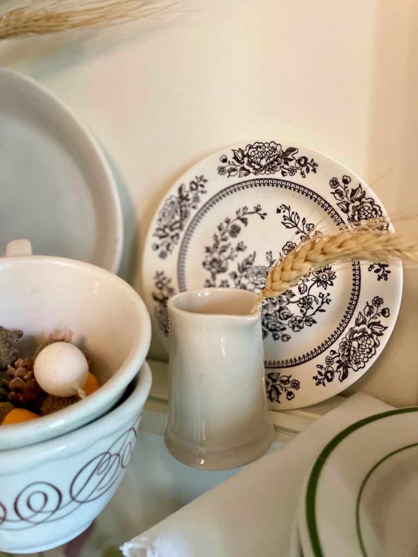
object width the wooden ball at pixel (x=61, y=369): 2.9cm
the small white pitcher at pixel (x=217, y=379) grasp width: 5.0cm
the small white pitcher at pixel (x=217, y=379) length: 9.6cm
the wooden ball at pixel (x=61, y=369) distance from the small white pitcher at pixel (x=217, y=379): 8.0cm
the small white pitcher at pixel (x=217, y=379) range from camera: 32.9cm
